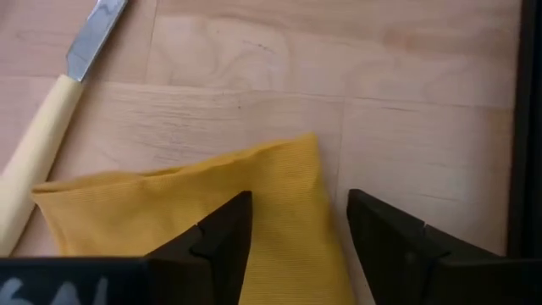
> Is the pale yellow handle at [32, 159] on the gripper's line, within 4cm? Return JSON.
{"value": false}
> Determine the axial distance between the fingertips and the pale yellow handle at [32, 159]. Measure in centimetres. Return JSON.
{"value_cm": 0.6}
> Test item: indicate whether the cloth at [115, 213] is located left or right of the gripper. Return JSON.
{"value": "left"}
